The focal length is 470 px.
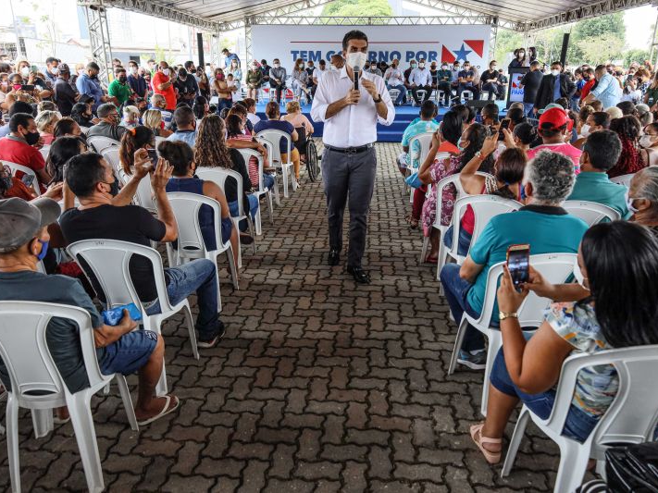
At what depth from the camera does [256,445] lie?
2201 millimetres

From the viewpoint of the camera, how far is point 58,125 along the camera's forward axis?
418 cm

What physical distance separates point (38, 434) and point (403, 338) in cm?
210

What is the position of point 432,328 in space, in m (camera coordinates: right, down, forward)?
(0.71, 0.57, 3.23)

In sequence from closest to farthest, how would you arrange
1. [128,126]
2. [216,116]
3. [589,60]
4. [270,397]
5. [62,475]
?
1. [62,475]
2. [270,397]
3. [216,116]
4. [128,126]
5. [589,60]

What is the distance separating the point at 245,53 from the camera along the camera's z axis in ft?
69.6

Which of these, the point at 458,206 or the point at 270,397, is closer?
the point at 270,397

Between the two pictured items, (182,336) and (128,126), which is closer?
(182,336)

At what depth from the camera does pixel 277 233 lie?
201 inches

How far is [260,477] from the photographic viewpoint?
6.64 ft

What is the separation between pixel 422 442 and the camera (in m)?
2.22

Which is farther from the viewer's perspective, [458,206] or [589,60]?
[589,60]

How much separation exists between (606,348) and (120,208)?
84.5 inches

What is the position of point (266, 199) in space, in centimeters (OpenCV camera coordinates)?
(-73, -56, 551)

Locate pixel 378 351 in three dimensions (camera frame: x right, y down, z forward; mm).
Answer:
(315, 666, 2953)

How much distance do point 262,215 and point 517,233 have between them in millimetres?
3984

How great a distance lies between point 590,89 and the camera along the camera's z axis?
31.0 ft

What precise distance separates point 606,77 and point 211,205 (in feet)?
24.5

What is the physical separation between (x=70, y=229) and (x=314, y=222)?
333 cm

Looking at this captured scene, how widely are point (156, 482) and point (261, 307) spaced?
1.63 meters

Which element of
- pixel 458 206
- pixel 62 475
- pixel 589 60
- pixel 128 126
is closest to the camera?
pixel 62 475

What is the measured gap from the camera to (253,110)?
7167 mm

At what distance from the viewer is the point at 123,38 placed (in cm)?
4976
